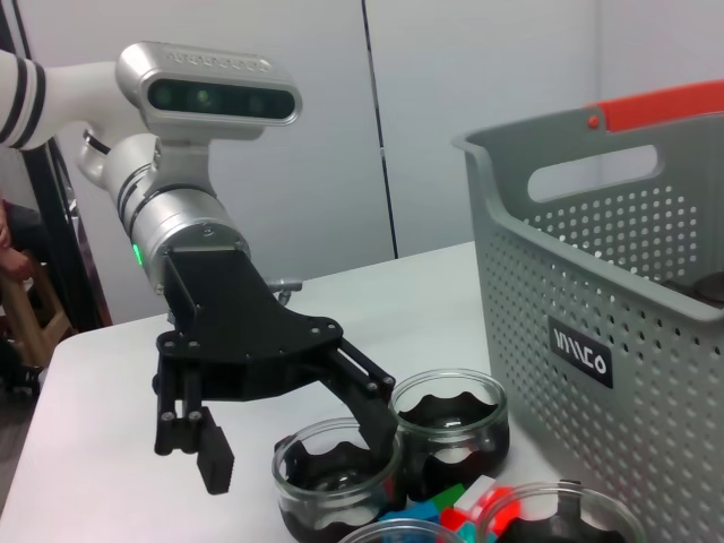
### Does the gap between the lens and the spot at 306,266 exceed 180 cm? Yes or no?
No

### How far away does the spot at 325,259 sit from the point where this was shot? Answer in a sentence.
That's 92.8 cm.

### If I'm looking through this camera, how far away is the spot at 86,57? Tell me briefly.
Roughly 77.8 cm from the viewpoint.

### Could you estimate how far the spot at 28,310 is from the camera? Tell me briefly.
Around 233.6 cm.

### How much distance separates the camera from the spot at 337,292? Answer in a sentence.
The camera is 75.7 cm from the spot at 337,292.

